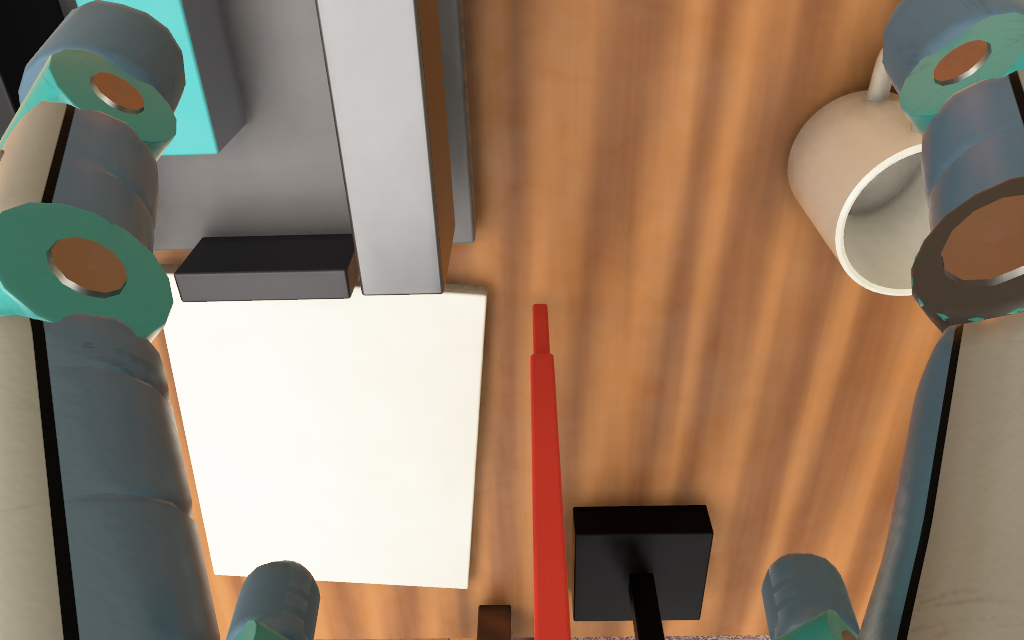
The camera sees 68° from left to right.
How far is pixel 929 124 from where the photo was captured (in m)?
0.078

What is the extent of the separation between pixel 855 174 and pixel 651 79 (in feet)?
0.421

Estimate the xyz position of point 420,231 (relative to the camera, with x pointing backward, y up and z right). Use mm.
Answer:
(-347, 40, -42)

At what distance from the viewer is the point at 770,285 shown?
1.692 feet

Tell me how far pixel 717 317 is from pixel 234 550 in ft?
1.440

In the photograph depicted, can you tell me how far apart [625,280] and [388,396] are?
0.189 meters

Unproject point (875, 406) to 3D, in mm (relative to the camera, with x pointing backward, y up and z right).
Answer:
(-571, -65, 271)

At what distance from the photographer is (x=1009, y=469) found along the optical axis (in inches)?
1.89

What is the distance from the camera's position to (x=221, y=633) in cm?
72.7

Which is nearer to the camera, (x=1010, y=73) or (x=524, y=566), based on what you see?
(x=1010, y=73)

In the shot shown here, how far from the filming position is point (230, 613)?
71.1cm

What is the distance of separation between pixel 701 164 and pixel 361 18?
0.247 m

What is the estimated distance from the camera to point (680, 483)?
24.22 inches

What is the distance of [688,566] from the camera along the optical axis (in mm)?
624

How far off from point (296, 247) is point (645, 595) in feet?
1.259

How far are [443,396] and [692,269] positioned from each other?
0.644 feet

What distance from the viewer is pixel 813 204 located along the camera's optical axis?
0.422 meters

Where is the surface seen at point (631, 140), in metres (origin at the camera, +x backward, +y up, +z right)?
(-0.462, 0.109, 0.072)

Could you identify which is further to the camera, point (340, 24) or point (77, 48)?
point (340, 24)

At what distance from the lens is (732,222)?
491 mm

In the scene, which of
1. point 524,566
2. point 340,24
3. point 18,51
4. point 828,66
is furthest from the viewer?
point 524,566

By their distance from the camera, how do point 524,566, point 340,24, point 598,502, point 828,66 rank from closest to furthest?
point 340,24 → point 828,66 → point 598,502 → point 524,566
